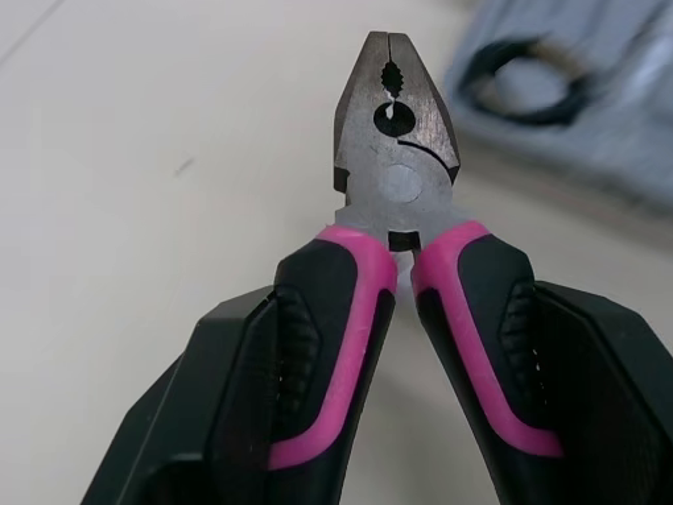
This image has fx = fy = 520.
Prompt: Does the gap between the lens and the pliers at pixel column 395, row 162 exceed 15 centimetres? True or false?
Response: False

Prompt: Tell me the distance from the camera to the spot at column 354, row 276. Reply in plain English.
Response: It's 8.3 centimetres away.

Prompt: What's the distance from my viewpoint to the spot at column 339, row 376? Reply in plain English.
Response: I'd estimate 7.3 centimetres.

Prompt: distance the spot at column 339, row 376 and the pliers at pixel column 395, row 162
Reply in plain English.
Response: I get 4.5 centimetres.

Prompt: What depth would a depth sensor at the camera report for the spot at column 341, row 365? Reply in plain English.
Response: The spot at column 341, row 365 sits about 7.4 centimetres away.

Prompt: Please compute the straight-line distance between the spot at column 341, row 365 and the spot at column 60, row 38. Reply in plain English.
Response: It's about 27.2 centimetres.

